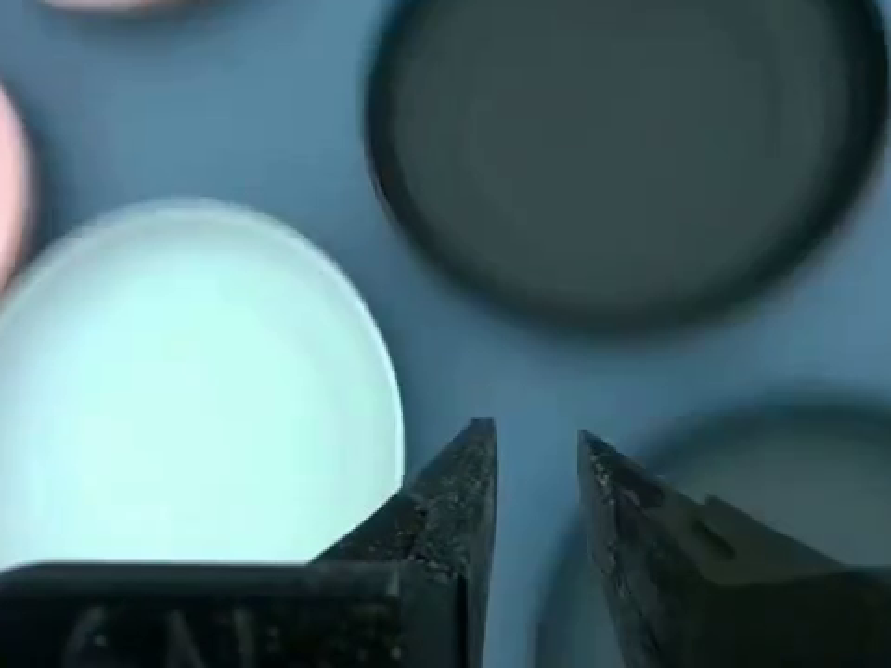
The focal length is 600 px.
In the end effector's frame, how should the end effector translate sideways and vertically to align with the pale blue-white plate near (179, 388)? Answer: 13.8 centimetres to the left, 5.6 centimetres down.
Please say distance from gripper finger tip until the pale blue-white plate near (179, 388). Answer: 20.5 centimetres.
